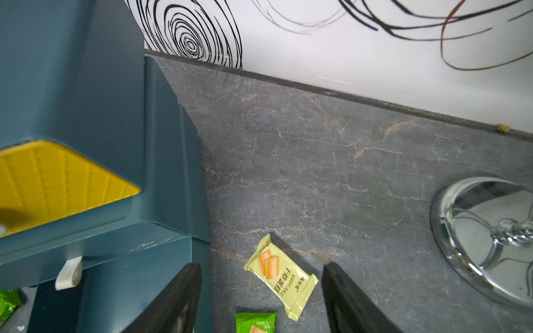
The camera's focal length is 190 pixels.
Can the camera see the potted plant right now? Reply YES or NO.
NO
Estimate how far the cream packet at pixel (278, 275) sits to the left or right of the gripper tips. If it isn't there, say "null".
21 millimetres to the right
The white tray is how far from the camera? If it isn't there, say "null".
null
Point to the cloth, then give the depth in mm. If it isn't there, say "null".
null
